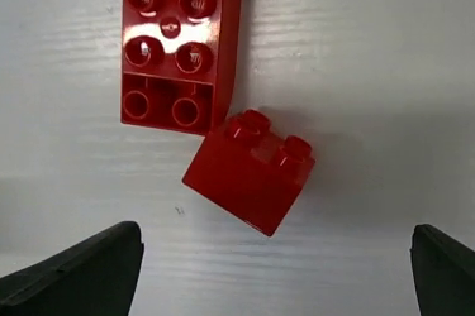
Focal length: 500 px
Operator: In a left-right flipped copy of this picture, which side would the long red brick at (171, 22) be on relative to the small red brick at (247, 173), left or right?
Robot: Right.
Operator: Approaching the long red brick at (171, 22) to sweep it over to the small red brick at (247, 173): come at it from the right or left, in camera terms?
Robot: Left.
